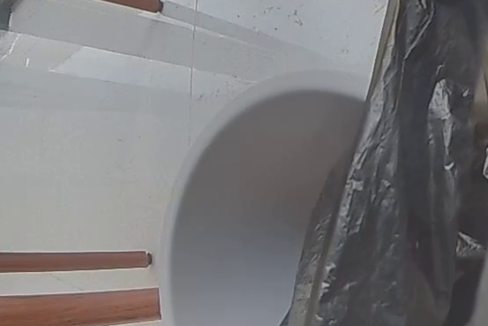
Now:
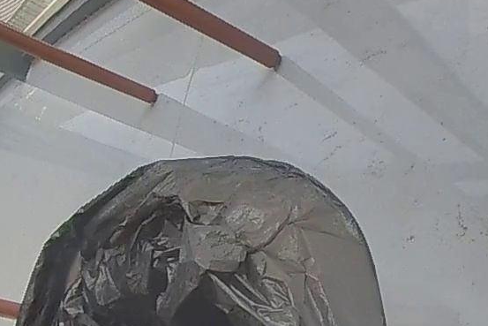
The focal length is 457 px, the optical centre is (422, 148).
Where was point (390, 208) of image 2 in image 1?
hidden
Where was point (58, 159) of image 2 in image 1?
[65, 98]
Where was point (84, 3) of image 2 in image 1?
out of view
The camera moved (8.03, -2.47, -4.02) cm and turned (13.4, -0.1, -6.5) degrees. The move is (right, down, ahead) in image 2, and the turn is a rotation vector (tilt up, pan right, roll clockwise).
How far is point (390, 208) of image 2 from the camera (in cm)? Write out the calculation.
Match in image 1: hidden, so can't triangulate
Depth ~ 46.2 cm
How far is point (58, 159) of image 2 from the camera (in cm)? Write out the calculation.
Match in image 1: (65, 98)
Lens distortion: too large to triangulate
Depth ~ 99.2 cm
